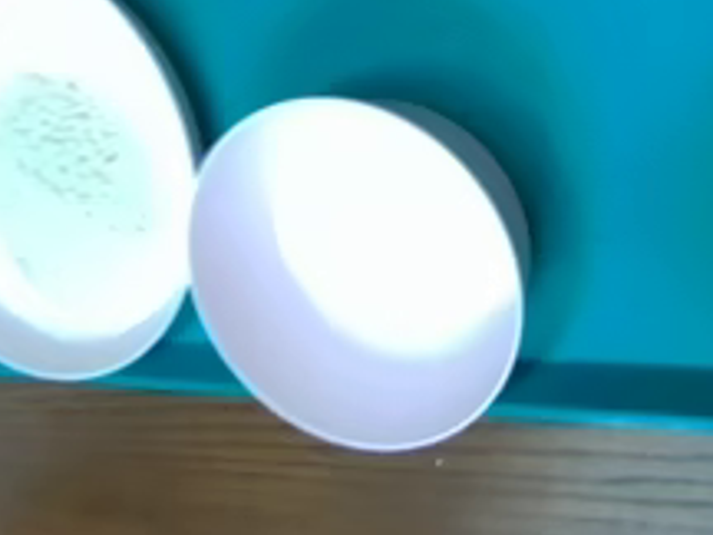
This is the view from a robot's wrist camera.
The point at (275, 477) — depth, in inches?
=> 18 in
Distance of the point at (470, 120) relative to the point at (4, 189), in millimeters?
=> 218 mm
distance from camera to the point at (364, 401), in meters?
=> 0.38 m
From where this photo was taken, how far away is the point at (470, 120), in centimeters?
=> 36 cm
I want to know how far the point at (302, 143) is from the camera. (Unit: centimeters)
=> 36 cm
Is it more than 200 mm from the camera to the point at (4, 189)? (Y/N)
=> Y
